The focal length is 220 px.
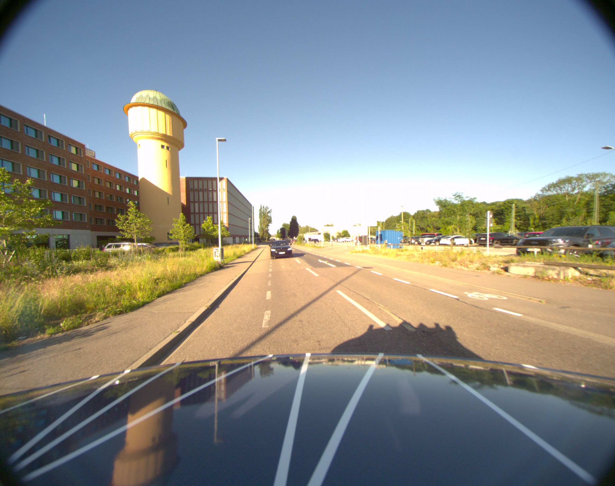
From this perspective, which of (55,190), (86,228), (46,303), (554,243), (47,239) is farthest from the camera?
(86,228)

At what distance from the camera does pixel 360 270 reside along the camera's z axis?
12000 millimetres

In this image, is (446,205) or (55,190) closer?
(446,205)

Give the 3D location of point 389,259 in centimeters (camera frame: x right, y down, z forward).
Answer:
(617, 103, 1644)

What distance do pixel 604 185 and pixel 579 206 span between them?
26.6 ft

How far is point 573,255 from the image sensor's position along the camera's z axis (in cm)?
975

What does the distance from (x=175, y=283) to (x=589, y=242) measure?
17974 mm

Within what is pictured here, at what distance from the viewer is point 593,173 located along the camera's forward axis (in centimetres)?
7482

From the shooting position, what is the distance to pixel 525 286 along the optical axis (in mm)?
7020

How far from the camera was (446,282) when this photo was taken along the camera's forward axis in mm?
8321

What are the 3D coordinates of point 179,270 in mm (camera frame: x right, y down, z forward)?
(-6044, 1173, 10126)

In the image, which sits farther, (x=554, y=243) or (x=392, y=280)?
(x=554, y=243)

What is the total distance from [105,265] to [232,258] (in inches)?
364

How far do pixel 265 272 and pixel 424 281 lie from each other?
8.08 meters

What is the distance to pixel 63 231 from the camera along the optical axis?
119ft

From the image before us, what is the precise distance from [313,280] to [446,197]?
1108 centimetres

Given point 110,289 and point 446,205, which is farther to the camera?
point 446,205

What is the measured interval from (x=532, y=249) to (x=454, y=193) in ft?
16.6

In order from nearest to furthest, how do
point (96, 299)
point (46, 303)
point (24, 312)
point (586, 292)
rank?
point (24, 312) → point (46, 303) → point (96, 299) → point (586, 292)

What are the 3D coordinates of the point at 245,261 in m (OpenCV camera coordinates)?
(-5.36, 1.40, 18.32)

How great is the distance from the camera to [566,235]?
34.1 ft

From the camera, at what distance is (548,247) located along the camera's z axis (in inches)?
395

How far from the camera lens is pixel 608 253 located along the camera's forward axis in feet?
25.9
